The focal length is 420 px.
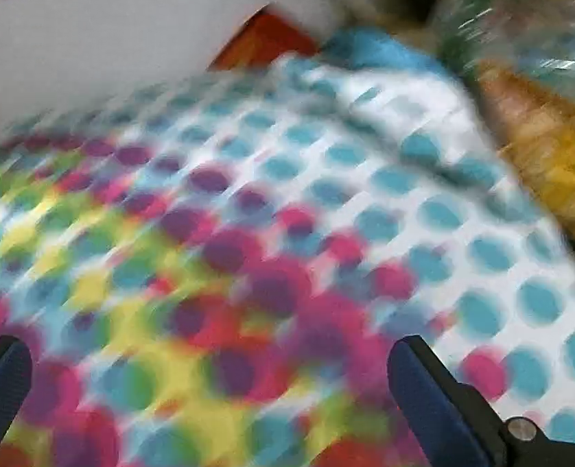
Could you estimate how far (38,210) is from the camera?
21.2 cm

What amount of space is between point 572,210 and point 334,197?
0.503 feet

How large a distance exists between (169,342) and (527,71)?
287 millimetres

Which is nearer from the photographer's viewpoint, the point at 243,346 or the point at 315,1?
the point at 243,346

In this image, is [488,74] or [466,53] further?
[466,53]

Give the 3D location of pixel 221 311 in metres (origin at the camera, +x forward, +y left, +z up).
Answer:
(0.168, 0.026, -0.032)

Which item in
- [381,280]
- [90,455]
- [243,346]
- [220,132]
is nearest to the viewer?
[90,455]

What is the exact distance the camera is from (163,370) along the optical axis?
5.82 inches

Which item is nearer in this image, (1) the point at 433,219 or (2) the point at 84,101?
(1) the point at 433,219

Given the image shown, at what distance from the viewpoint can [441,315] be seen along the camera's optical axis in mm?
166

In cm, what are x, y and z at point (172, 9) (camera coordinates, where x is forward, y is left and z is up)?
(28.4, 8.3, 17.3)

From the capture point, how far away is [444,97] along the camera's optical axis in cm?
25.3

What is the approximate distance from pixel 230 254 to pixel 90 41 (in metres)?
0.217

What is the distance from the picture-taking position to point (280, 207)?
0.213 metres

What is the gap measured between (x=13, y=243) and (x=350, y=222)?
0.584ft

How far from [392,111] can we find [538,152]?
0.298ft

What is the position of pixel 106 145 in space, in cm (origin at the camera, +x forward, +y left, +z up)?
(25.7, 11.8, 5.9)

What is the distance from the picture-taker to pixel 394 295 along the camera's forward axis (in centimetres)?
17.3

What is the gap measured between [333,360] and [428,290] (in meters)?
0.054

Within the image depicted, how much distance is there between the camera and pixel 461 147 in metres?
0.216

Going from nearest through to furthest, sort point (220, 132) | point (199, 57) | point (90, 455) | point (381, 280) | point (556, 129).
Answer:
point (90, 455) → point (381, 280) → point (556, 129) → point (220, 132) → point (199, 57)

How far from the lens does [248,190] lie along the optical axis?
0.222m

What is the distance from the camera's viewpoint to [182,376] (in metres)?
0.146
